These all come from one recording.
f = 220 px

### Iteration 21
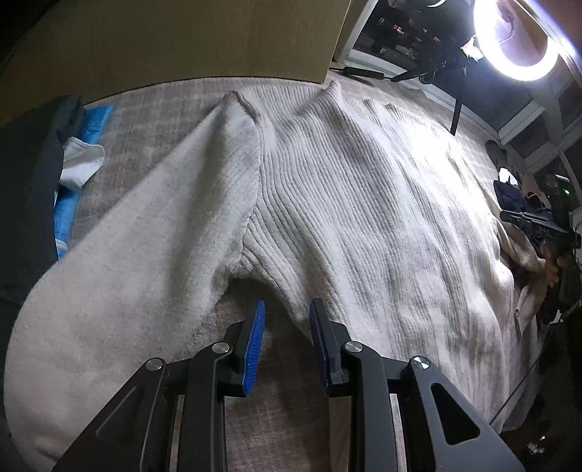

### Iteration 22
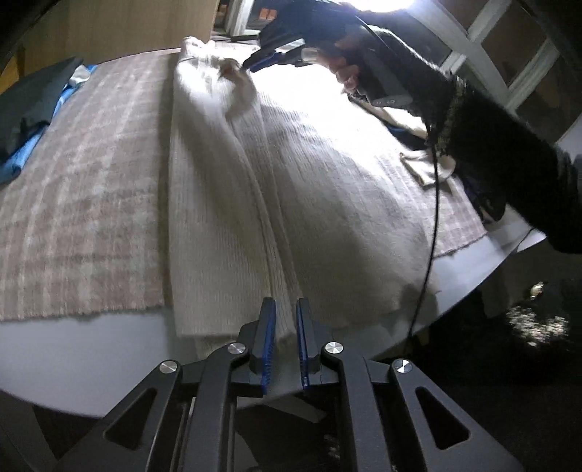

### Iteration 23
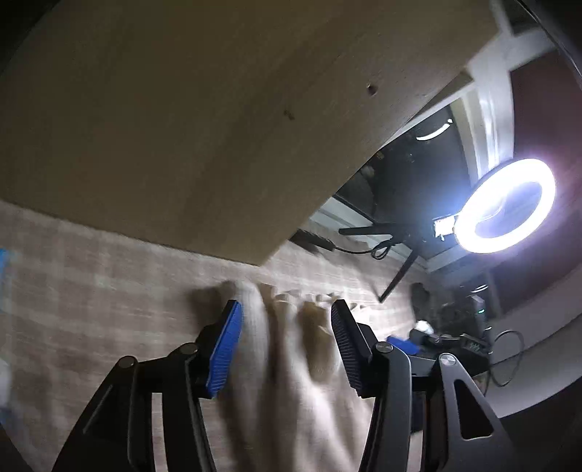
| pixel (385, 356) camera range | 6.5 cm. |
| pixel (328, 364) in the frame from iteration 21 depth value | 7.0 cm. |
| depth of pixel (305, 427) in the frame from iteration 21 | 10.8 cm. |
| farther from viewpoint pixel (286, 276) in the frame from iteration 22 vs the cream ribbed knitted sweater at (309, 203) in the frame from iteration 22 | The cream ribbed knitted sweater at (309, 203) in the frame from iteration 22. |
